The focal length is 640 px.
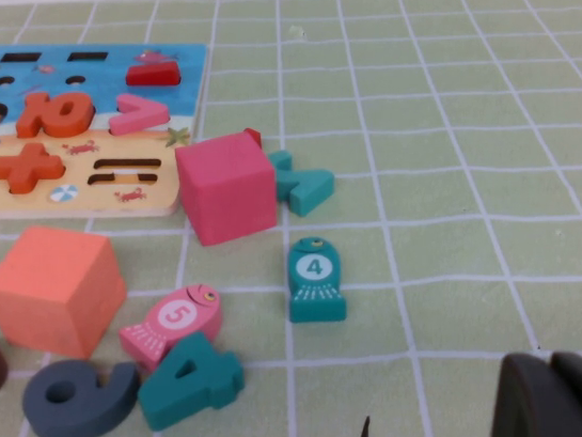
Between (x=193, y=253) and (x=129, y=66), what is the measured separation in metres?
0.187

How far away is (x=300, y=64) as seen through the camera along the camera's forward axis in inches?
17.68

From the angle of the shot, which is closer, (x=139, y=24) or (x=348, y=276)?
(x=348, y=276)

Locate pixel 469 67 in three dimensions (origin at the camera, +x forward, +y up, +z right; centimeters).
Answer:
(44.6, 10.3, 12.2)

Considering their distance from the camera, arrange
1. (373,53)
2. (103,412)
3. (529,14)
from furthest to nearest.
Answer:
(529,14) → (373,53) → (103,412)

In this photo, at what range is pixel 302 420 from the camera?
0.774ft

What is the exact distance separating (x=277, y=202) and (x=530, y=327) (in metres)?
0.133

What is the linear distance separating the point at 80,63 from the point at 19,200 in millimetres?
149

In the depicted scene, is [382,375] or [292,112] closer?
[382,375]

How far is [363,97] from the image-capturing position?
1.364ft

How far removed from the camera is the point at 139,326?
0.254 meters

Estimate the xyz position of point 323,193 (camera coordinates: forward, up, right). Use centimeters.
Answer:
(32.9, 1.3, 1.6)

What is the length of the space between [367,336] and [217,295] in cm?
6.4

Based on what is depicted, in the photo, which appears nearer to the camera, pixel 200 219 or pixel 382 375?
pixel 382 375

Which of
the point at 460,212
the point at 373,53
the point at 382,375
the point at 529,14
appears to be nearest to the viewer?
the point at 382,375

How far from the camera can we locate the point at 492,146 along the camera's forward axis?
1.225 feet

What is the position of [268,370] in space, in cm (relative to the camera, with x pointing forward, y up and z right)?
(25.2, -5.9, -0.9)

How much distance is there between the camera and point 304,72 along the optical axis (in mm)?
441

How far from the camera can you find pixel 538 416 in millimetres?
90

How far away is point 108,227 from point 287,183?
9.1cm

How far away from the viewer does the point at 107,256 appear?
25.7 cm

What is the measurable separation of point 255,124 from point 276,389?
19.0 centimetres

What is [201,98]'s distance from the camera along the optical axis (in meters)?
0.414
